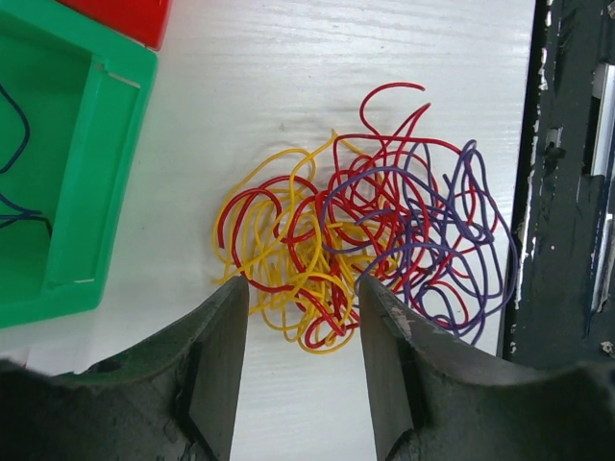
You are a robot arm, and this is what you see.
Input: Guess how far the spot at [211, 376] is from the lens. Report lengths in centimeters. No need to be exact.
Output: 9 cm
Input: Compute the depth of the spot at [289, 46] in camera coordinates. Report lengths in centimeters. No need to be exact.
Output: 22 cm
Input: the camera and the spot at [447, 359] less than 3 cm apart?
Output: no
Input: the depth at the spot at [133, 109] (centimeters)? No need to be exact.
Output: 18 cm
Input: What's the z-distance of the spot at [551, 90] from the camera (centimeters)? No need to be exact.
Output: 26 cm
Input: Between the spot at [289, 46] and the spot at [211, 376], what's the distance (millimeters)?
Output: 184 mm
